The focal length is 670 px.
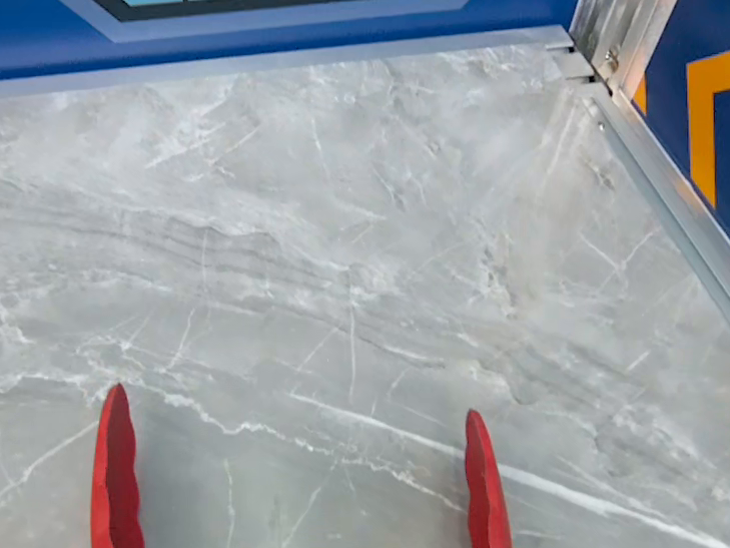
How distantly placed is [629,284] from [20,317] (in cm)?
26.3

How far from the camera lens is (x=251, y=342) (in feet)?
0.893

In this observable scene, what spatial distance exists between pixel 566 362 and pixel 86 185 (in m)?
0.231

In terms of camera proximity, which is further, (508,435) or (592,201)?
(592,201)

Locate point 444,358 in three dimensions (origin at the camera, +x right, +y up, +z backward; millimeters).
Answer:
(31, -33, -276)

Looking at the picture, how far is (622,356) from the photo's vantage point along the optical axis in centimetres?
28.4

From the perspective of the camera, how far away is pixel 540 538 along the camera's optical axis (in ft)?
0.755

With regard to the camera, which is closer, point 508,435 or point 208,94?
point 508,435

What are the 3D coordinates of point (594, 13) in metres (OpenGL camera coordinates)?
(0.143, 0.150, -0.460)

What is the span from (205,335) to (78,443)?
64 millimetres

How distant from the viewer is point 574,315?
29.6 centimetres

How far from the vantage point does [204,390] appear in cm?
25.5

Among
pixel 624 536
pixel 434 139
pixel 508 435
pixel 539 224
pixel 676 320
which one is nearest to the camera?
pixel 624 536

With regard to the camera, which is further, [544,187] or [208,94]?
[208,94]

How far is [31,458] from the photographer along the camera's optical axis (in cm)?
23.0

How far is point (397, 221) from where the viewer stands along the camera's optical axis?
1.061 ft

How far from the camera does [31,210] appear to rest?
308mm

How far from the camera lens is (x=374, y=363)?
0.271 metres

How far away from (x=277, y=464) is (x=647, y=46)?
35.6 centimetres

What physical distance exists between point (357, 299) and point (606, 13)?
0.274m

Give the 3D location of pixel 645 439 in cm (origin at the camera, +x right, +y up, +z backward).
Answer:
(10.6, -6.0, -25.9)

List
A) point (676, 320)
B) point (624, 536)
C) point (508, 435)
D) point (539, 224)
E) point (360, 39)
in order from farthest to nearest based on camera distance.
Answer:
1. point (360, 39)
2. point (539, 224)
3. point (676, 320)
4. point (508, 435)
5. point (624, 536)

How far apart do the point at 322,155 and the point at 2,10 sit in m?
0.197
